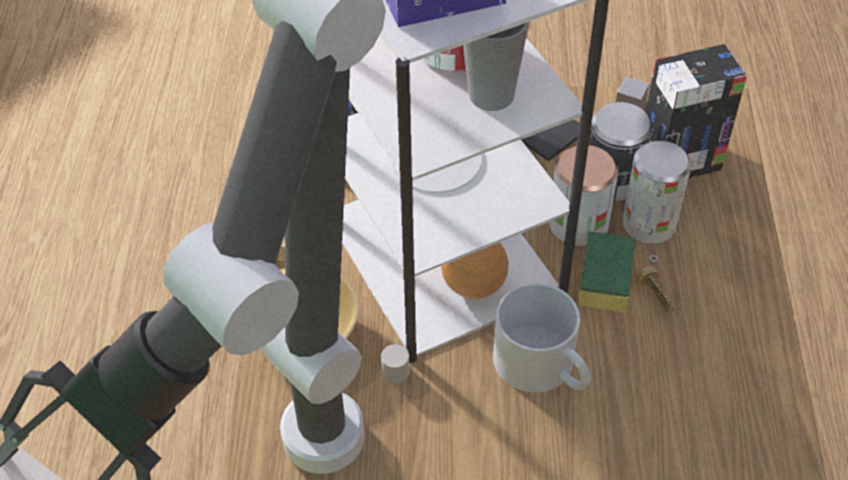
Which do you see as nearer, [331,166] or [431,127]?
[331,166]

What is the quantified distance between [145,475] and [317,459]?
1.127 ft

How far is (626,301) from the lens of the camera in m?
1.39

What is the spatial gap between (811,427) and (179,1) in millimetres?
2040

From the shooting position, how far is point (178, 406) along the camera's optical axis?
7.142ft

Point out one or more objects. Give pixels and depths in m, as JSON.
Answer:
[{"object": "mug", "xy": [538, 328], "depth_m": 1.394}, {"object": "cylinder", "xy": [395, 364], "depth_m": 1.329}]

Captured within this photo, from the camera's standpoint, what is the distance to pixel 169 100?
105.53 inches

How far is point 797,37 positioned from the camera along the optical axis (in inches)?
110.04

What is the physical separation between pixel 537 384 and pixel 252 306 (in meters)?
0.56

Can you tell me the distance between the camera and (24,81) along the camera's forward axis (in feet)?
8.94

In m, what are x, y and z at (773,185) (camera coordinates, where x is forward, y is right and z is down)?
(2.504, 0.732, -0.114)

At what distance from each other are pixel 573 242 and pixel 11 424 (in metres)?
0.65

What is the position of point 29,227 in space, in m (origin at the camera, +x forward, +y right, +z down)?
(2.449, -0.809, -0.026)

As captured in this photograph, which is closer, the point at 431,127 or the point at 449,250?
the point at 431,127

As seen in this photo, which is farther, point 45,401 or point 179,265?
point 45,401

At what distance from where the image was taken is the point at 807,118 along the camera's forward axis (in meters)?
2.63

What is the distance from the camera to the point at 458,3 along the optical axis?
104.7cm

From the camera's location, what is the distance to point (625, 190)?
1503 mm
